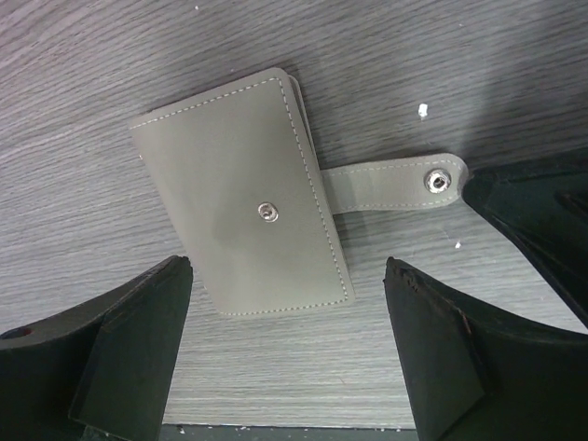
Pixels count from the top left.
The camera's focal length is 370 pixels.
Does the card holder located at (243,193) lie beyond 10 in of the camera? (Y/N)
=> N
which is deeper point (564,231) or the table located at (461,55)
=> The table located at (461,55)
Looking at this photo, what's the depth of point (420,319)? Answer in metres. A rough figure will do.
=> 0.11 m
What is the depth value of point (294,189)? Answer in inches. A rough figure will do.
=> 6 in
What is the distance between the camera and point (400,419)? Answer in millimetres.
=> 222 mm
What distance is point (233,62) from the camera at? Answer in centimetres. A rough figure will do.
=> 15 cm
